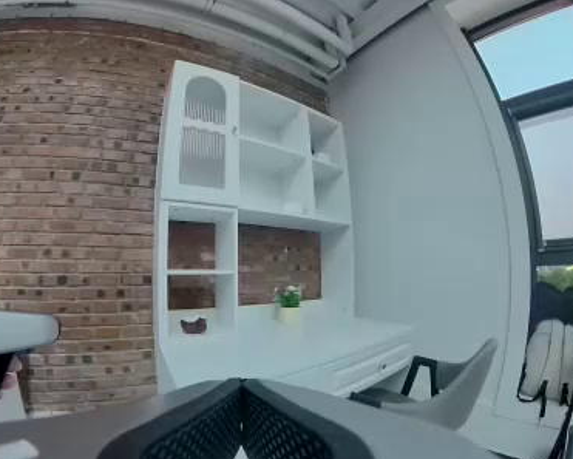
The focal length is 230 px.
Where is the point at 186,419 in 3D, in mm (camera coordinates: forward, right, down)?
(54, -30, 59)

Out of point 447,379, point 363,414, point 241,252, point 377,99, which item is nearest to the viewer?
point 363,414

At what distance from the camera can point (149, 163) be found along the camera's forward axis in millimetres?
1000

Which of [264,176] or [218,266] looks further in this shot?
[264,176]

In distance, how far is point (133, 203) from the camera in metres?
0.927

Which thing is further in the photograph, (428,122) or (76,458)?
(428,122)

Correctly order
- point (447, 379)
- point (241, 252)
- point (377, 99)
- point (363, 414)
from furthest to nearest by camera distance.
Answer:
point (377, 99), point (241, 252), point (447, 379), point (363, 414)

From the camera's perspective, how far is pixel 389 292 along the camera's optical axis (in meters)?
1.319

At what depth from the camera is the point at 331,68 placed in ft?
5.463

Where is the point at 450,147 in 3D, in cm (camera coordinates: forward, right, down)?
(116.0, 88.6, -45.8)

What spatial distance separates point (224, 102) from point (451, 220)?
1.220 meters

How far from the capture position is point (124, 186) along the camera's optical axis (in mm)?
913

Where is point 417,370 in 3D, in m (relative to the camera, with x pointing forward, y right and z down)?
(0.876, 0.608, 0.594)

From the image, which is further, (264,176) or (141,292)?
(264,176)

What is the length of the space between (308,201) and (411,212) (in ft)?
2.037

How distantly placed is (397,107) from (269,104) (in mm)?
830

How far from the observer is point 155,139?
1036mm

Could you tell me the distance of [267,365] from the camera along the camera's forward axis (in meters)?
0.531

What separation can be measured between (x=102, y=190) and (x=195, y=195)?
0.489 meters

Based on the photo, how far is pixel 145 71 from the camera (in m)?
1.056

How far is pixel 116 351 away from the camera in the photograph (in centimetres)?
75.5

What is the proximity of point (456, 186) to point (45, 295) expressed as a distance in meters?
1.986

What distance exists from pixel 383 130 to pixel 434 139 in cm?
34.9
